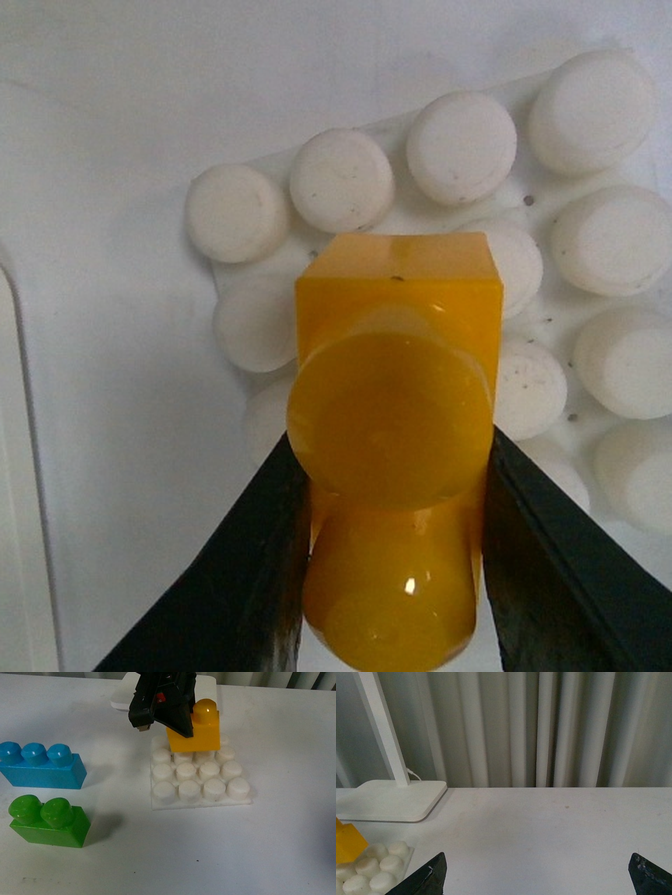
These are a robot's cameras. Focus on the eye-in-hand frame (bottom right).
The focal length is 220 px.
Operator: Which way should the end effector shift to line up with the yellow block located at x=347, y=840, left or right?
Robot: left
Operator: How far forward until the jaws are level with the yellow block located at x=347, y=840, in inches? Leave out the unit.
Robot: 5
